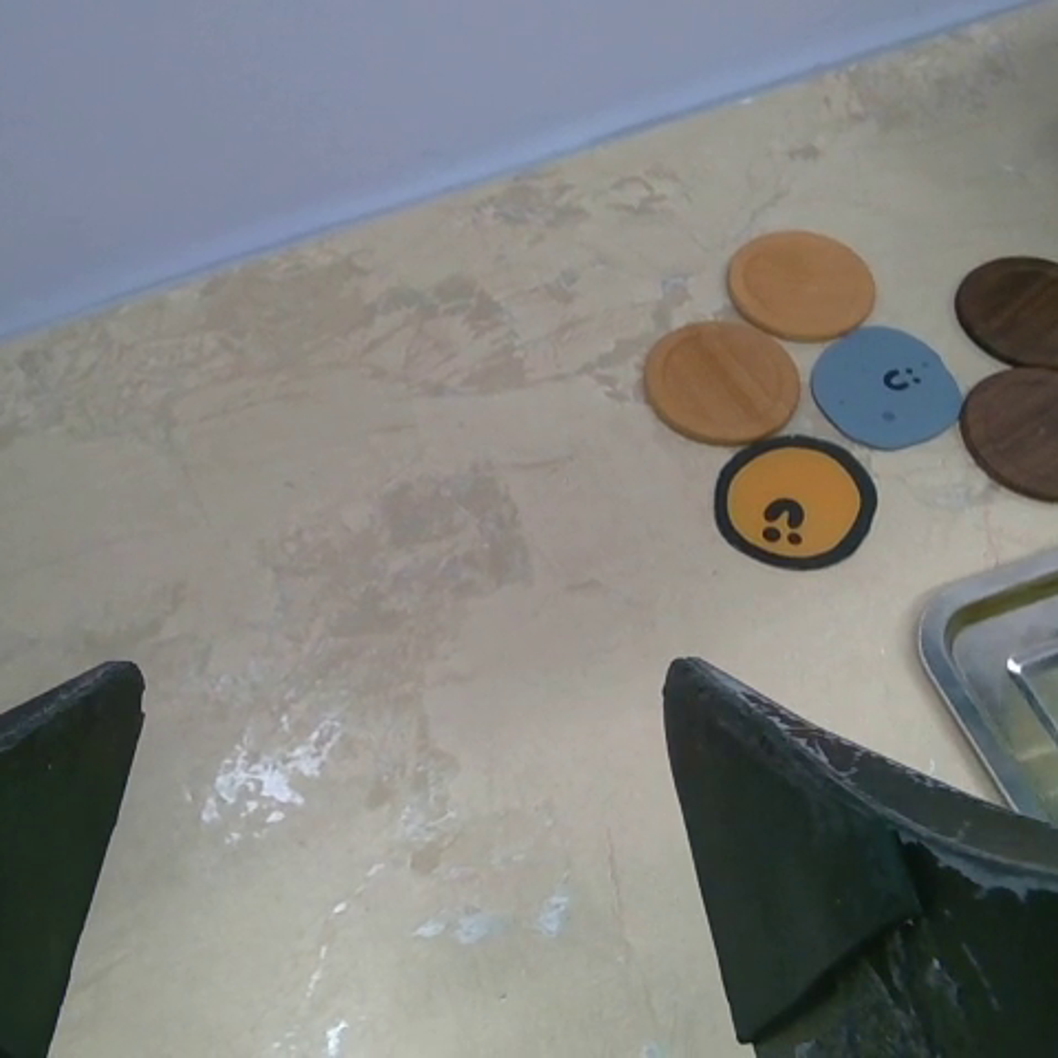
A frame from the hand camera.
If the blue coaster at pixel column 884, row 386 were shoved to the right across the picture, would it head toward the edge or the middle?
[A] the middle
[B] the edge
[B]
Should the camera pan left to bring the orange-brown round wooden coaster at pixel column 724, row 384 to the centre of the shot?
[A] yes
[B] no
[B]
